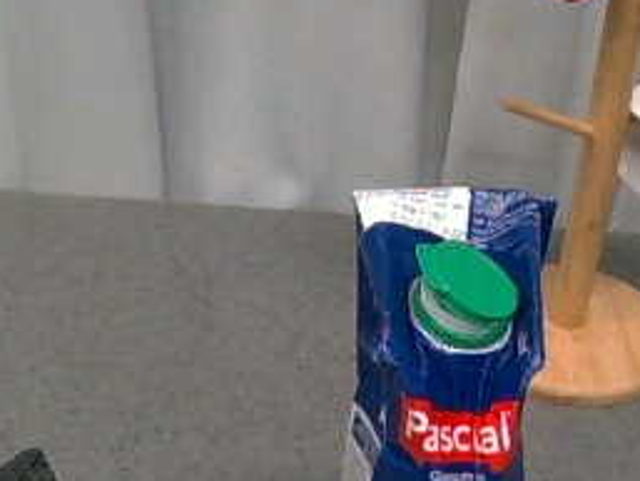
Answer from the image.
> How wide does the hand have to open to take the green cap?
3 cm or so.
> Let me know the depth of the green cap.
The camera is 29 cm from the green cap.
